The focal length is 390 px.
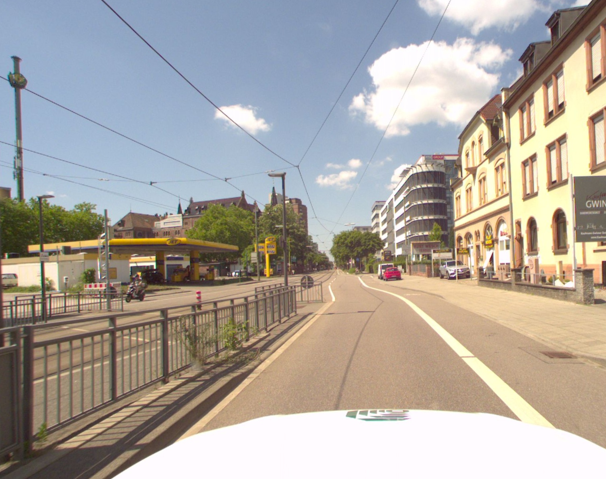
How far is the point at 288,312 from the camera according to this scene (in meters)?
12.0

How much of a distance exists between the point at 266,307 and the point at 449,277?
24.9m

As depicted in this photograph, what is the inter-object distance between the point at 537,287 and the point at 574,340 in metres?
8.18

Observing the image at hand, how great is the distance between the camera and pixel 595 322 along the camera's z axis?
7.48 metres

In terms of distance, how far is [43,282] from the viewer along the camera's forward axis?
4265cm

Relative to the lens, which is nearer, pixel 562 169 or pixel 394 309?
pixel 394 309

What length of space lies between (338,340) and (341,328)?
5.70 feet

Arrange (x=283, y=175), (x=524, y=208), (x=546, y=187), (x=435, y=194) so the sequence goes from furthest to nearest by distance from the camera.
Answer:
1. (x=435, y=194)
2. (x=524, y=208)
3. (x=546, y=187)
4. (x=283, y=175)

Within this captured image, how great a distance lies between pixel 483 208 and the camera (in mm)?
28808

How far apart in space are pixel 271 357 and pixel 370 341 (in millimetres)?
2043

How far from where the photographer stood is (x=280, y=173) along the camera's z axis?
12762 millimetres

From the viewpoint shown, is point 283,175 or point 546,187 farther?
point 546,187

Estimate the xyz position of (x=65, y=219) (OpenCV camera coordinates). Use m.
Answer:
(-43.65, -3.43, 83.50)

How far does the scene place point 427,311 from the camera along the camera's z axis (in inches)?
474

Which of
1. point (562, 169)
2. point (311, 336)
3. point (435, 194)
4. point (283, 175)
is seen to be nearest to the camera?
point (311, 336)

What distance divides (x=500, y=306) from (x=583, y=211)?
166 inches

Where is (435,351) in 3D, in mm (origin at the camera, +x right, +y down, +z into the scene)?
(2342, 1925, 6365)

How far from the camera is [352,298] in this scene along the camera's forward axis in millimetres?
18767

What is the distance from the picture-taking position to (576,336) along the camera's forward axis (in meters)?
6.55

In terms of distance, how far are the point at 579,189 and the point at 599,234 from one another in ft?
5.38

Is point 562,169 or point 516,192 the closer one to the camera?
point 562,169

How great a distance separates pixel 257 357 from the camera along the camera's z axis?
6458 mm

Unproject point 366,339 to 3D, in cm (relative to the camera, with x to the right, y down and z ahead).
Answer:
(137, 205, 787)
